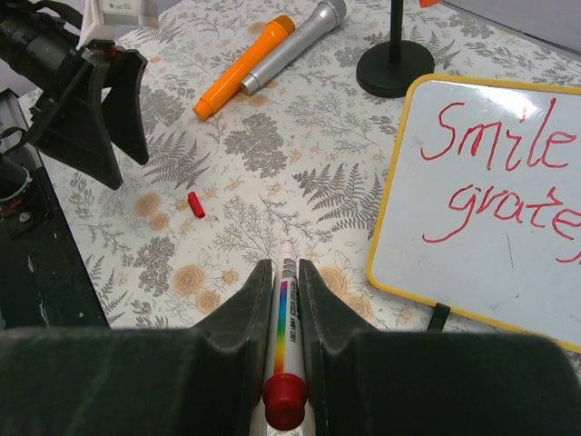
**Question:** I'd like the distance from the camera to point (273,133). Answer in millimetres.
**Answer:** 534 mm.

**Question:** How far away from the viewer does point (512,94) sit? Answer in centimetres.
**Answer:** 29.7 cm.

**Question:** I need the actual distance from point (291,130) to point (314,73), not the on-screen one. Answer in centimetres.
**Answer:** 12.6 cm.

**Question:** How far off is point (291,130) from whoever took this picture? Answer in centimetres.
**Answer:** 53.0 cm.

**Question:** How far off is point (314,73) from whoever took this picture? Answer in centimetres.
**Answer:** 58.3 cm.

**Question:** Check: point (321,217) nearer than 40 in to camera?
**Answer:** Yes.

